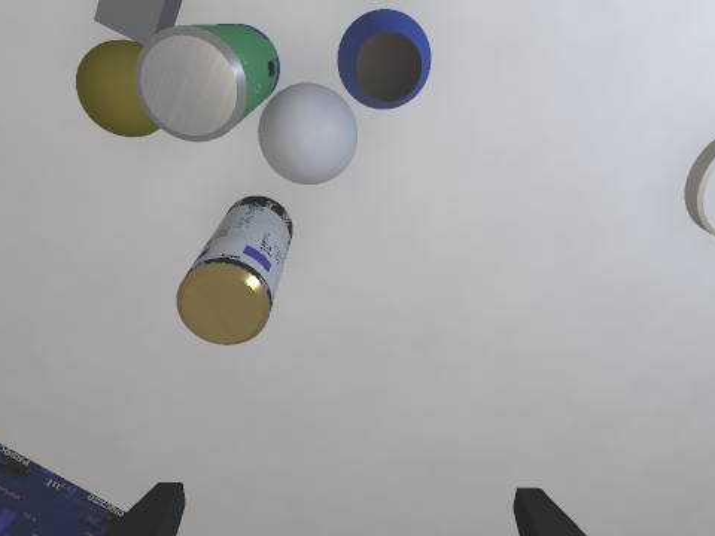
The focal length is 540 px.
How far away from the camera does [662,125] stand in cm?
39.4

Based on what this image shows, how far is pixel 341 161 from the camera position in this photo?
0.350m

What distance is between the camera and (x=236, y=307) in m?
0.303

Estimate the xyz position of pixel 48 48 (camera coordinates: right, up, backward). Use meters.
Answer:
(-0.212, 0.150, -0.371)

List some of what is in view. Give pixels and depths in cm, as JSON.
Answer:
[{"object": "ball", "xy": [307, 133], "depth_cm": 33.0}, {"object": "cube", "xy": [137, 17], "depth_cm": 33.0}, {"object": "can", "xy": [237, 273], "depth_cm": 29.6}, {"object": "bottle", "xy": [383, 58], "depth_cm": 24.3}]

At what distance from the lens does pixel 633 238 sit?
1.416 feet

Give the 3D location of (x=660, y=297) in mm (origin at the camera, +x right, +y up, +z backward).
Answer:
(257, -25, -454)

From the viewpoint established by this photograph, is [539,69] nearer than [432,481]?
Yes

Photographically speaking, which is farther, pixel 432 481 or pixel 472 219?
pixel 432 481

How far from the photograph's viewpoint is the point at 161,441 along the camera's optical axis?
1.694 feet

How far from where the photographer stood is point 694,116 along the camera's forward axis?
39.1cm

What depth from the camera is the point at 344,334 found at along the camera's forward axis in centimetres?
46.7

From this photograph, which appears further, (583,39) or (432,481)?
(432,481)

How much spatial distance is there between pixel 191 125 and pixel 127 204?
0.608ft

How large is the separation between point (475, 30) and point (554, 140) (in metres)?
0.100

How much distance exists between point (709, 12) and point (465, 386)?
1.117 feet

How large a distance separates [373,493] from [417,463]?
0.194 feet

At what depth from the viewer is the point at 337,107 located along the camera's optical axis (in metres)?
0.339
